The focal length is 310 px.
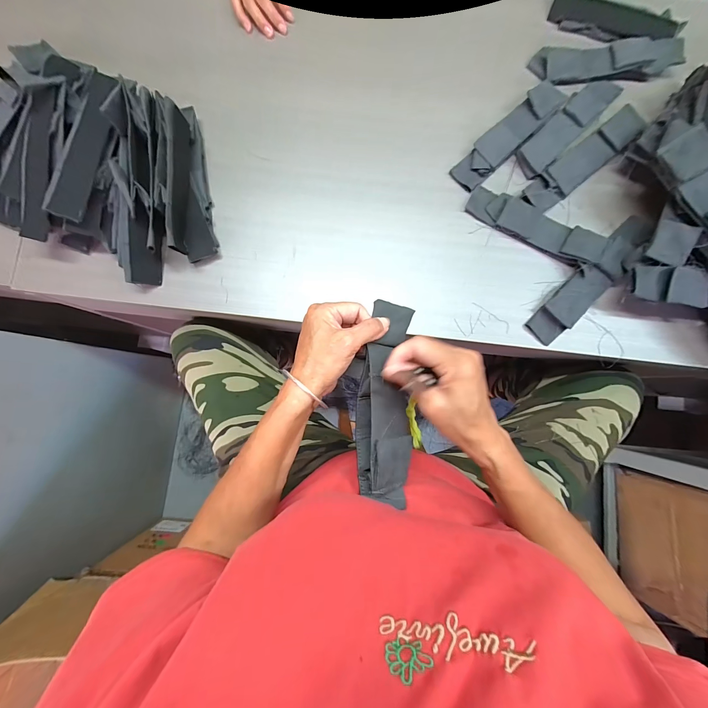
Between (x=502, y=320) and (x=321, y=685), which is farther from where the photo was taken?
(x=502, y=320)

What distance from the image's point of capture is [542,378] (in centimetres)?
55.4

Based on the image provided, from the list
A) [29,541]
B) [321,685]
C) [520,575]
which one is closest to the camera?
[321,685]

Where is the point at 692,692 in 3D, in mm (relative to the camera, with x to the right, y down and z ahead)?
(217, 216, 196)

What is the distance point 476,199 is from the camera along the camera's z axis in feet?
1.481

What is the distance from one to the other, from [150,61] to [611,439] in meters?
0.869

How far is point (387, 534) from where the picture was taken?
0.239 metres

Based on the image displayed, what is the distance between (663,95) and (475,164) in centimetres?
30.0

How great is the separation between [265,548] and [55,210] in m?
0.471

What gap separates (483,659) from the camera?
0.540 ft

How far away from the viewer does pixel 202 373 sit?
46.3 cm

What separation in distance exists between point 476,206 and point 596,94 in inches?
9.83

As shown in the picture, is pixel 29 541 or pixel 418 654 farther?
pixel 29 541

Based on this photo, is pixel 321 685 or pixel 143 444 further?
pixel 143 444

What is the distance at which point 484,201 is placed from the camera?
1.471 feet

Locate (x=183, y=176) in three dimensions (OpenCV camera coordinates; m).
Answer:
(-0.232, -0.242, 0.419)

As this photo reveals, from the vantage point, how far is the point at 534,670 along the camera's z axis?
162mm

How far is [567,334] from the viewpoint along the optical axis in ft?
1.408

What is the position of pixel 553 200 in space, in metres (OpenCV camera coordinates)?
(0.288, -0.222, 0.444)

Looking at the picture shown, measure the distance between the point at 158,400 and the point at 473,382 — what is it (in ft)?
3.594

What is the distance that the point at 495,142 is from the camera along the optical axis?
0.447 m

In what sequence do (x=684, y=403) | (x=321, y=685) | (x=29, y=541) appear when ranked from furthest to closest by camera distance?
(x=684, y=403)
(x=29, y=541)
(x=321, y=685)

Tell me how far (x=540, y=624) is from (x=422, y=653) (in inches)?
3.12
